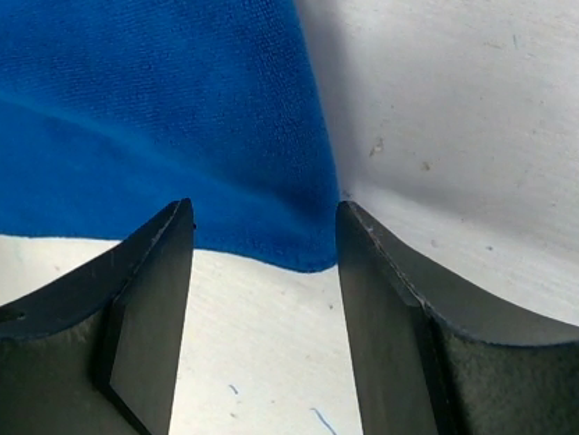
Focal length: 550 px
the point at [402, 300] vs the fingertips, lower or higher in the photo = lower
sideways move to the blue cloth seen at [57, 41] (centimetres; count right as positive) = -6.7
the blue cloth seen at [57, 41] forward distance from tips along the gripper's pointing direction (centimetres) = 5.7
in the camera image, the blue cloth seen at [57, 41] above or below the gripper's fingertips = above
